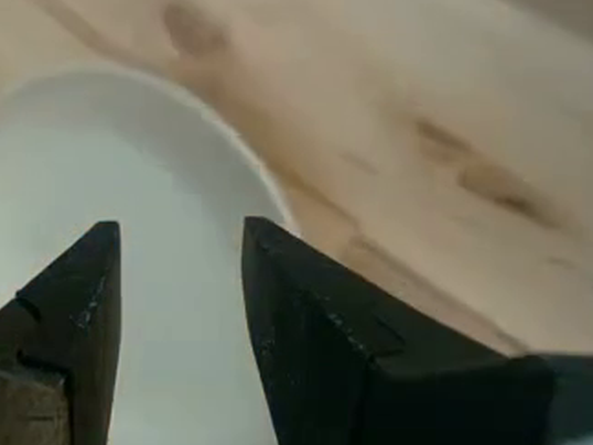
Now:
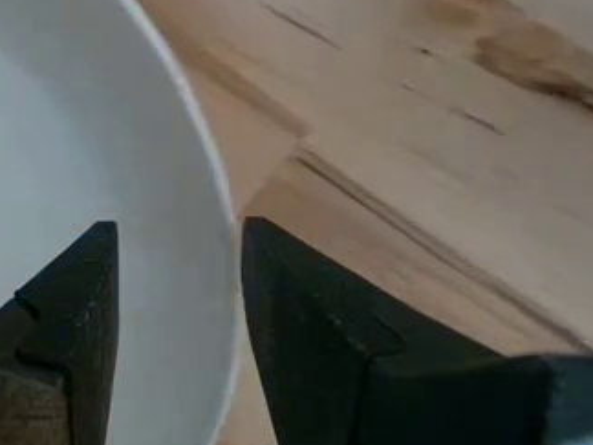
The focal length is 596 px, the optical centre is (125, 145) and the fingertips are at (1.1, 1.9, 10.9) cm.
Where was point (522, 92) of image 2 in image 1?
[489, 203]
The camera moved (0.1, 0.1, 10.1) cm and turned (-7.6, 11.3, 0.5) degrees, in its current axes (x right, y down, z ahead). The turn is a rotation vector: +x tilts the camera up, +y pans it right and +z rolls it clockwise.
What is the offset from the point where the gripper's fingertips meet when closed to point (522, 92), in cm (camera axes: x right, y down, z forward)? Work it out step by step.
Match in image 1: (489, 203)
Lens distortion: small
Corrected for the turn = (489, 203) rotated by (7.6, -11.3, -0.5) degrees = (342, 119)
Parallax in x = 342 - 522 = -180 px
Pixels from centre = 342 - 125 = 217 px
Depth = (focal length * move right - pixels from centre * move ahead) / parallax = (596 * 0.1 - 217 * 10.1) / (-180) = (59.6 - 2191.7) / (-180) = -2132.1 / (-180) = 11.8 cm
Right of the camera = (x - centre x) * depth / focal length = (522 - 125) * 11.8 / 596 = 7.9 cm
Down from the camera = (y - centre y) * depth / focal length = (92 - 145) * 11.8 / 596 = -1.0 cm
Offset = (right, down, depth) - fingertips = (7.9, -1.0, 11.8) - (1.1, 1.9, 10.9) = (6.8, -2.9, 0.9) cm
Between the fingers? no
